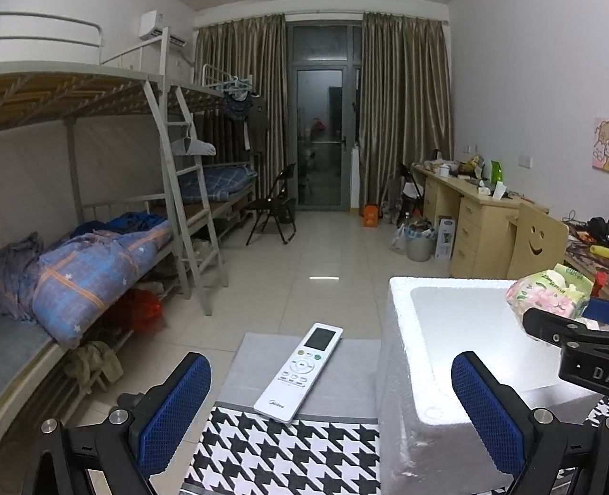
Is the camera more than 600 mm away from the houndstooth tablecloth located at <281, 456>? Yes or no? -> no
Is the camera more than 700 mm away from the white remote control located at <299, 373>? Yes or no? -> no
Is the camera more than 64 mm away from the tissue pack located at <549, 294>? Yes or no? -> yes
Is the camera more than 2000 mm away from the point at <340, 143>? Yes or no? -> yes
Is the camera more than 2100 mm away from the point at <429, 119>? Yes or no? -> yes
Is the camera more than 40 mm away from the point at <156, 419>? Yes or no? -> yes
